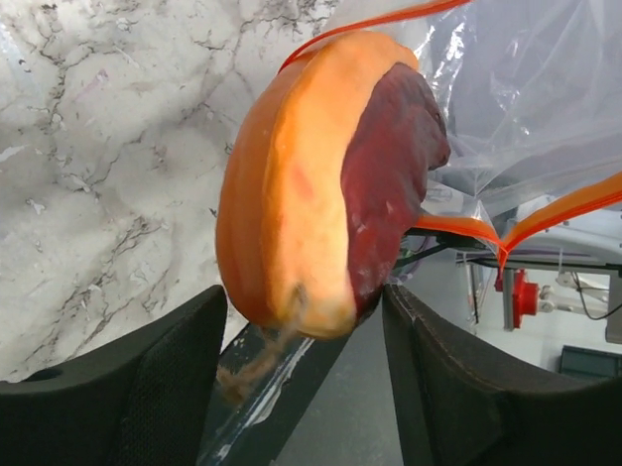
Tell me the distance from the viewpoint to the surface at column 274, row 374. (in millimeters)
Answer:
362 mm
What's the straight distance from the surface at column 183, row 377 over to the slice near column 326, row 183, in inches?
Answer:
2.4 in
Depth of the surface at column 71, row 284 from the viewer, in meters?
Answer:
0.220 m
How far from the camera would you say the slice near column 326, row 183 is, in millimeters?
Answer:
120 mm
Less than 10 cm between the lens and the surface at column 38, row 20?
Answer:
no
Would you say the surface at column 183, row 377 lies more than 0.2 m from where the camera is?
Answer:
no
